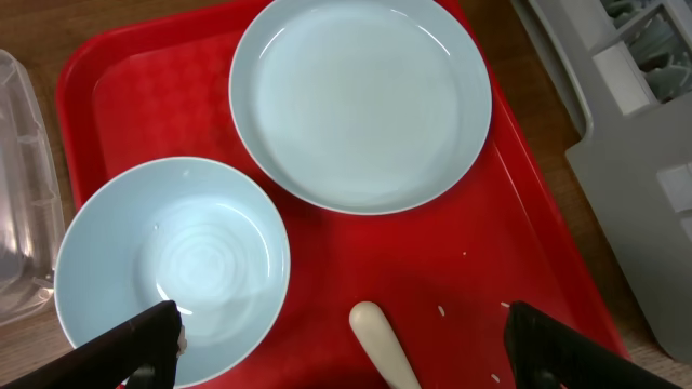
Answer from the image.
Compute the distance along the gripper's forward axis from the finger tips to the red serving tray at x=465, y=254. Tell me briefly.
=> 13.0 cm more.
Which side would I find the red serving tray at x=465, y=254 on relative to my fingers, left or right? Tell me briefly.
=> I'm going with right.
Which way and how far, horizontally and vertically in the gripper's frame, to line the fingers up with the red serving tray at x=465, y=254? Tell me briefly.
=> You'd move 8.3 cm to the right and 7.2 cm down.
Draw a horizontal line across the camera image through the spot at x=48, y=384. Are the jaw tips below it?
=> No.
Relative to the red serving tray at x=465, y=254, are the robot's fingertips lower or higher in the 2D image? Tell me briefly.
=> In the 2D image, the robot's fingertips appear lower than the red serving tray at x=465, y=254.
